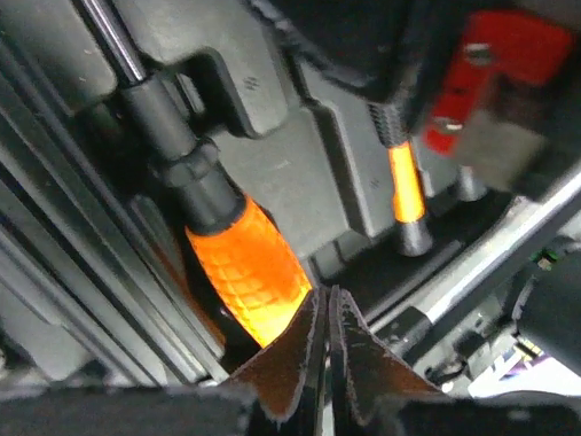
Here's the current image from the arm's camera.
closer to viewer the surface at column 172, row 118 vs the surface at column 234, row 274: surface at column 172, row 118
measured depth of the surface at column 273, row 343 (centimetres): 9.6
measured depth of the surface at column 573, row 261 (centimetres): 26.4
direct distance the surface at column 573, row 261–the surface at column 110, row 169 (centimetres): 24.7
estimated depth of the surface at column 110, row 169 (centimetres): 12.7
dist the surface at column 266, row 282 to the surface at column 273, row 343 (centimetres): 4.9
